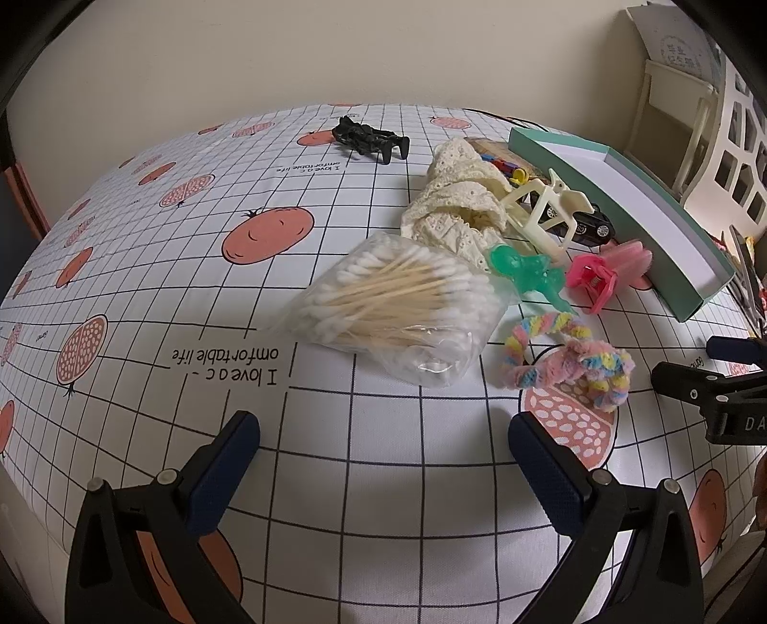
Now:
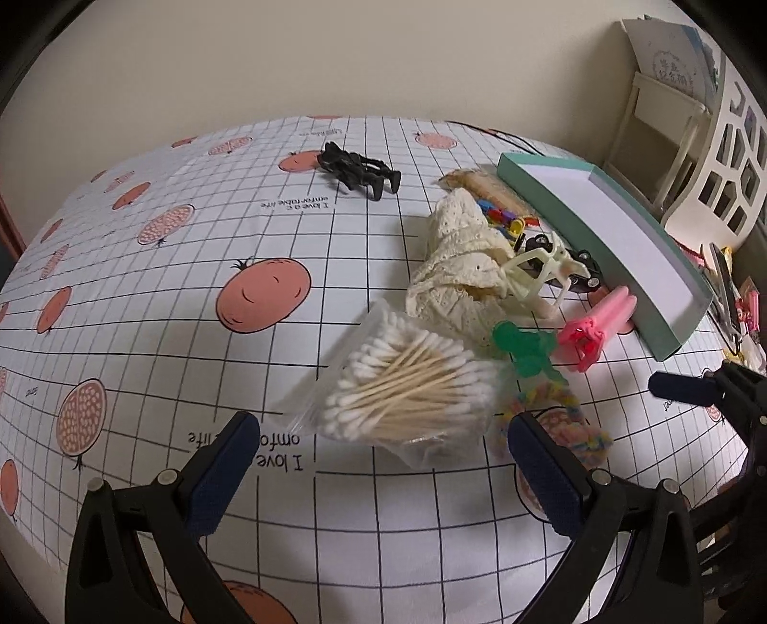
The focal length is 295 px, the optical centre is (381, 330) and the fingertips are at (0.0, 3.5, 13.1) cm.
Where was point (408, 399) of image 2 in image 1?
[390, 304]
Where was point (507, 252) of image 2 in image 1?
[504, 185]
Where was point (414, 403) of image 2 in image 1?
[397, 309]
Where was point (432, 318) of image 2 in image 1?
[427, 242]
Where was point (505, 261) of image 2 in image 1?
[504, 195]
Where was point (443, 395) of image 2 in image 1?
[430, 301]
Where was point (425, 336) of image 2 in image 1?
[415, 250]
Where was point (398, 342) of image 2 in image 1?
[387, 256]
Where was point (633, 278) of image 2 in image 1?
[647, 234]
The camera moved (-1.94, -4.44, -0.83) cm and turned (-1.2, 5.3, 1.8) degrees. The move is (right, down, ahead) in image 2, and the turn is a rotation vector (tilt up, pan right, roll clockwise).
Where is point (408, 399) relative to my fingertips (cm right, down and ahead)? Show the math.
Match in image 1: (390, 304)
Lens distortion: small
Without the rotation = (390, 304) rotated by (1.2, -5.3, -1.8) degrees = (362, 298)
Disparity in y = 298 - 399 = -101 px
Pixels from centre = 298 - 330 = -32 px
Depth = (focal length · move down - pixels from centre · move ahead) / disparity = (295 · (-4.44) - (-32) · (-0.83)) / (-101) = (-1309.8 - 26.56) / (-101) = -1336.36 / (-101) = 13.2 cm
Right of the camera = (x - centre x) · depth / focal length = (408 - 381) · 13.2 / 295 = 1.2 cm
Down from the camera = (y - centre y) · depth / focal length = (399 - 330) · 13.2 / 295 = 3.1 cm
From the fingertips = (right, down, depth) - fingertips = (1.2, 3.1, 13.2) - (0.0, 3.5, 13.1) = (1.2, -0.4, 0.1) cm
Would the fingertips close on that exact spot? yes
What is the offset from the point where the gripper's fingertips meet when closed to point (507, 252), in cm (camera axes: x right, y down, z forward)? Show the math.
Match in image 1: (504, 185)
Lens distortion: too large to triangulate
Estimated depth ≈ 16.0 cm
Right of the camera ≈ 7.5 cm
Down from the camera ≈ -4.7 cm
From the fingertips = (right, down, depth) - fingertips = (7.5, -4.7, 16.0) - (0.0, 3.5, 13.1) = (7.5, -8.2, 2.9) cm
Would the fingertips close on that exact spot? no
